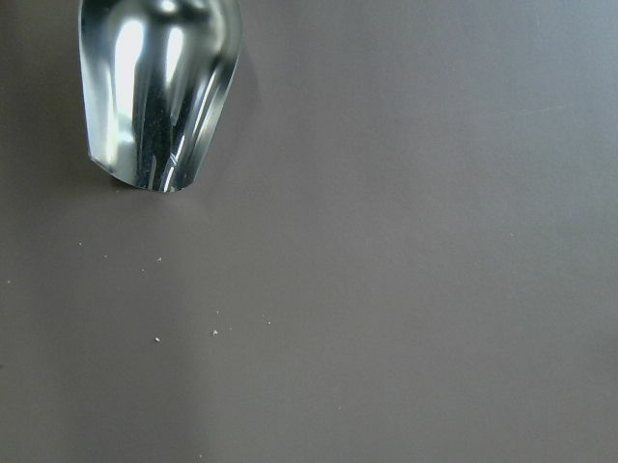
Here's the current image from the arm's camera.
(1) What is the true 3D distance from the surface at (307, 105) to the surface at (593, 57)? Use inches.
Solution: 8.3
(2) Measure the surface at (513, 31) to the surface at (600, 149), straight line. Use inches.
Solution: 4.2
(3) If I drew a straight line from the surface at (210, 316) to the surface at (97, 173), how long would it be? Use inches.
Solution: 4.9
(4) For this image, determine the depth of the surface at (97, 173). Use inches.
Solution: 11.9
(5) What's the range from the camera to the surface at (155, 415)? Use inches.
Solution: 12.2
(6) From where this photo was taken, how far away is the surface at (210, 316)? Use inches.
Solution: 12.2
